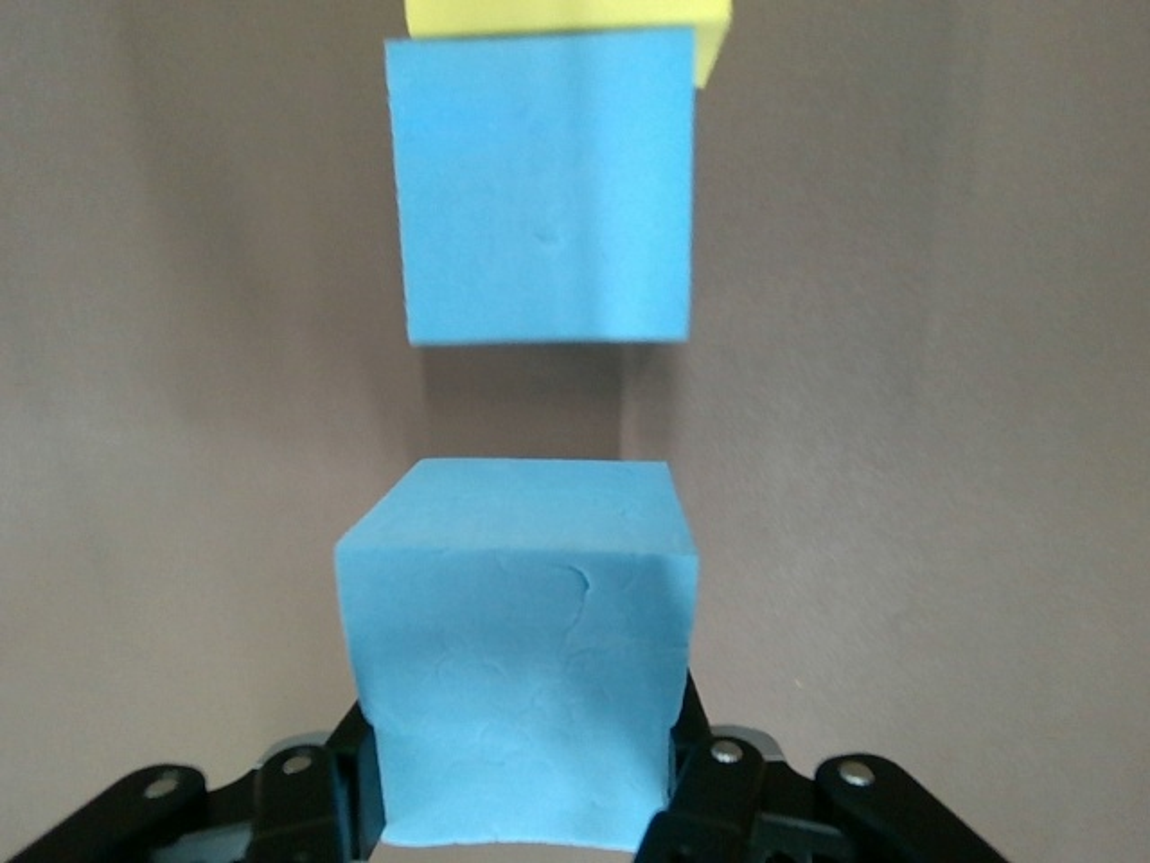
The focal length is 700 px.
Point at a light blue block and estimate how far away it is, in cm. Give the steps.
Pixel: (516, 594)
Edges: (349, 650), (686, 657)
Apparent span = sqrt((686 - 349)^2 + (657 - 650)^2) = 337 px
True span: about 5.7 cm
Distance = focal length * true span / apparent span = 700 * 5.7 / 337 = 11.8 cm
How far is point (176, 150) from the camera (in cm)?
20.6
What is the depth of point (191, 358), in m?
0.222
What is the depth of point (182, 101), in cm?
20.2
